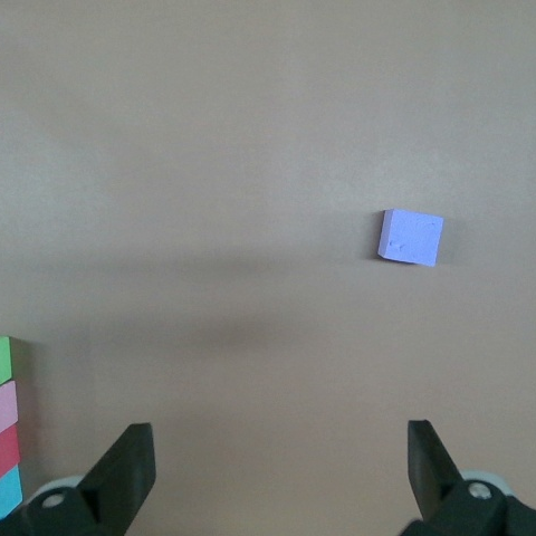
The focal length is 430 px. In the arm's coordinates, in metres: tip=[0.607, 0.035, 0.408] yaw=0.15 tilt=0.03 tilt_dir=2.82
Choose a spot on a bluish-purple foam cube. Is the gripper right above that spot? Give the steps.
Bluish-purple foam cube: pixel (411, 233)
Where the gripper would land: (309, 283)
Offset right in the picture ~ 0.121 m
Offset up in the picture ~ 0.066 m
Picture right, in the arm's axes = (cos(yaw), sin(yaw)) = (cos(0.15), sin(0.15)) = (0.989, 0.149)
Picture up, in the arm's axes = (-sin(yaw), cos(yaw)) = (-0.149, 0.989)
Move = offset right * picture right + offset up * picture up = 0.121 * (0.989, 0.149) + 0.066 * (-0.149, 0.989) = (0.110, 0.083) m
Target = tip + move = (0.607, 0.035) + (0.110, 0.083) = (0.717, 0.118) m
Length of the move = sqrt(0.110**2 + 0.083**2) = 0.138 m
Lined up (within 0.02 m)? 0.138 >= 0.02, so no
